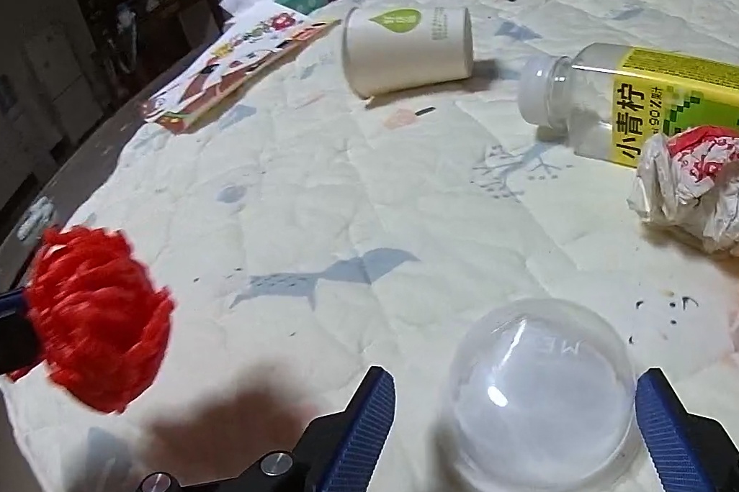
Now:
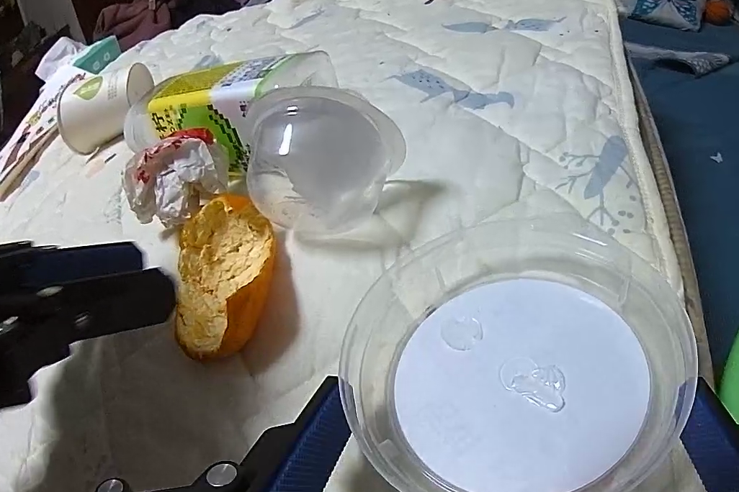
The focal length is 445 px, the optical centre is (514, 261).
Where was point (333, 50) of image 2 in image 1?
hidden
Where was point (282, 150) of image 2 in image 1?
out of view
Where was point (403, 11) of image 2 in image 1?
out of view
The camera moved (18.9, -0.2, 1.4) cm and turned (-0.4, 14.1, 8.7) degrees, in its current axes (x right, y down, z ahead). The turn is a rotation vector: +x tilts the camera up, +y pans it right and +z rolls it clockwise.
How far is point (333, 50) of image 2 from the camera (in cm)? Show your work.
Match in image 1: hidden, so can't triangulate
Depth: about 30.4 cm
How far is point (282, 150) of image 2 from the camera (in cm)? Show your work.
Match in image 1: out of view, so can't triangulate
Depth: about 14.6 cm
